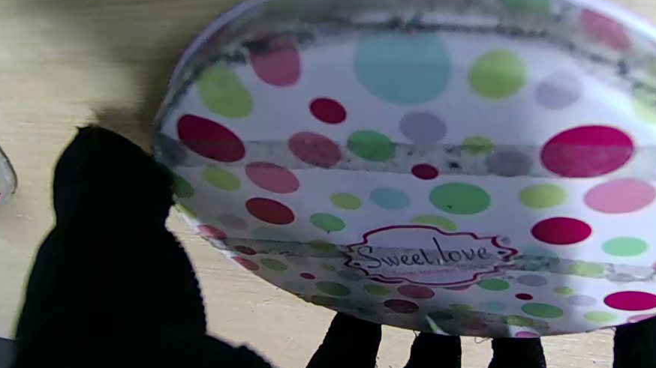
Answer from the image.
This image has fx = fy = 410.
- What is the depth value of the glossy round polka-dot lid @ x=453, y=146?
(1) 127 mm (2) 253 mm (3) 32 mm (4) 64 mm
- 4
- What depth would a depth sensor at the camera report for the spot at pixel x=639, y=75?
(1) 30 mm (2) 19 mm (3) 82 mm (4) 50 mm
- 4
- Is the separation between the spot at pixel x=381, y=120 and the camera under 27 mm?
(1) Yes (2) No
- 2
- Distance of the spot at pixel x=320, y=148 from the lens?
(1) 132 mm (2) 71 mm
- 2
